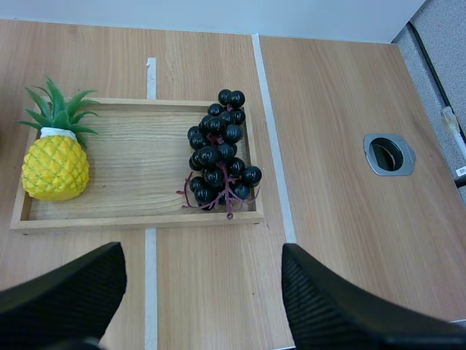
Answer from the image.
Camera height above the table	33.4cm
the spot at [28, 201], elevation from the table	1.6cm
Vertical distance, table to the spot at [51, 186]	5.9cm
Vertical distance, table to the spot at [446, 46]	6.7cm
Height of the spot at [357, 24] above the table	3.1cm
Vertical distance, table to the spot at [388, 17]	4.7cm
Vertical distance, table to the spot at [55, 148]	6.5cm
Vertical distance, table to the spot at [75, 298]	23.9cm
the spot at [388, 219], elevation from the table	0.0cm
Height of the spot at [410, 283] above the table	0.0cm
